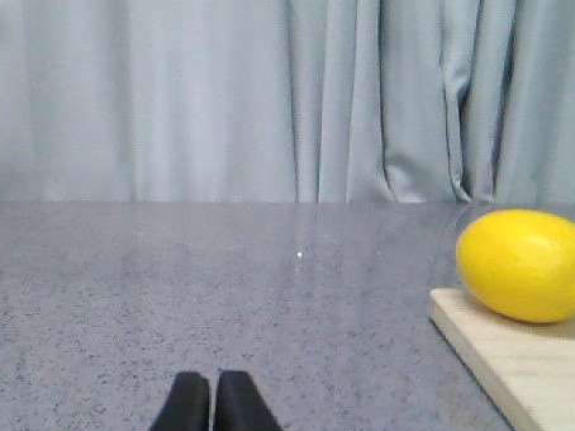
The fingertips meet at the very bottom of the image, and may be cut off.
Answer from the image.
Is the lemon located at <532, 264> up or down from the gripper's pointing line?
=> Down.
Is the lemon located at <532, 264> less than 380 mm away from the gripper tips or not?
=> Yes.
